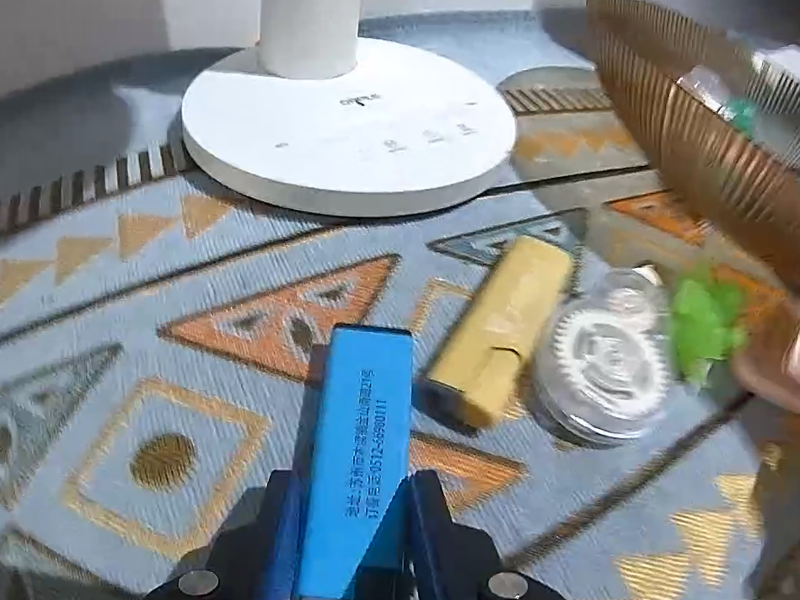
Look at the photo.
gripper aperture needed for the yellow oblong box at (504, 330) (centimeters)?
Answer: ~2.4 centimeters.
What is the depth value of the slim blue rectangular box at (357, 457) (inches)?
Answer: ~4.9 inches.
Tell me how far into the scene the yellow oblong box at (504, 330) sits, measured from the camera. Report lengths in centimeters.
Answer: ~15.2 centimeters.
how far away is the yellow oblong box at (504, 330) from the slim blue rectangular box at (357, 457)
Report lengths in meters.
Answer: ~0.062 meters.
